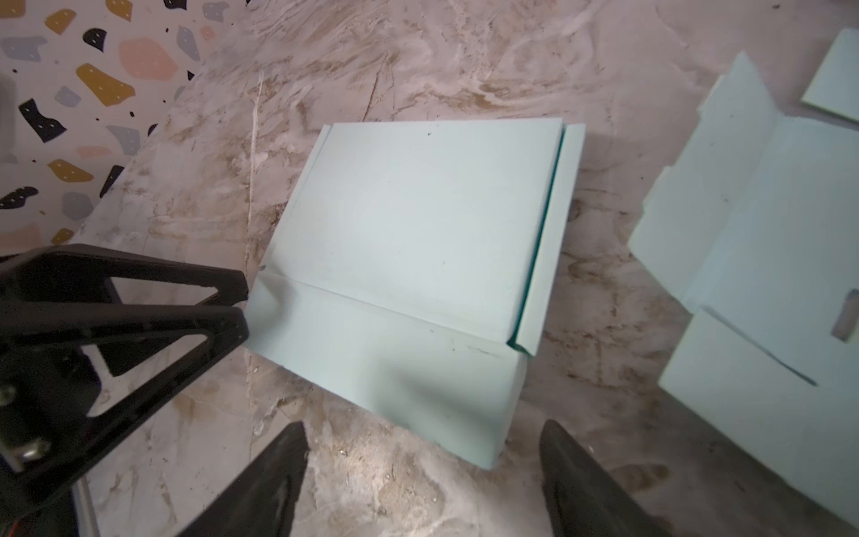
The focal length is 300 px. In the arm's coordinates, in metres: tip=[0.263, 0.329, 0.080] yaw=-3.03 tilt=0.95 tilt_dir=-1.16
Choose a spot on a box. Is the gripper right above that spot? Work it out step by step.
Box: pixel (418, 242)
Where the gripper would land: (440, 432)
Gap right in the picture ≈ -0.007 m
Gap up in the picture ≈ 0.074 m
Picture right, in the arm's axes = (cos(yaw), sin(yaw)) = (cos(-3.03), sin(-3.03)) = (-0.994, -0.111)
Picture up, in the arm's axes = (-sin(yaw), cos(yaw)) = (0.111, -0.994)
Move = gap right × picture right + gap up × picture up = -0.007 × (-0.994, -0.111) + 0.074 × (0.111, -0.994) = (0.015, -0.073) m
New position = tip + move = (0.263, 0.329) + (0.015, -0.073) = (0.278, 0.256) m
Distance to move = √(0.015² + (-0.073)²) = 0.075 m
Lined up (within 0.02 m)? 0.075 ≥ 0.02, so no
